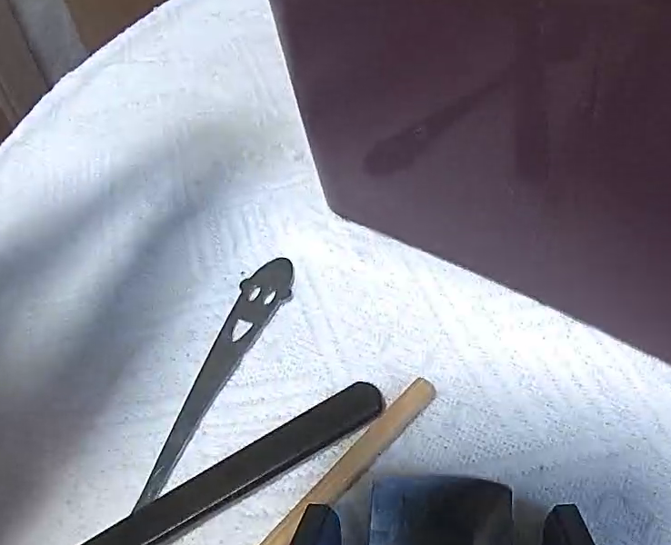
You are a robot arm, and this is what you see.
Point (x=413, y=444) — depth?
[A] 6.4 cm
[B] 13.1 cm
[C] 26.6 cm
B
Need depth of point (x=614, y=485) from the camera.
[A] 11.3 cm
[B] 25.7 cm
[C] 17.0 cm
A
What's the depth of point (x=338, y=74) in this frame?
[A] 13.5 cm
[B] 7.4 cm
A
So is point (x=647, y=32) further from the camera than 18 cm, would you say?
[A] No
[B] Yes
A
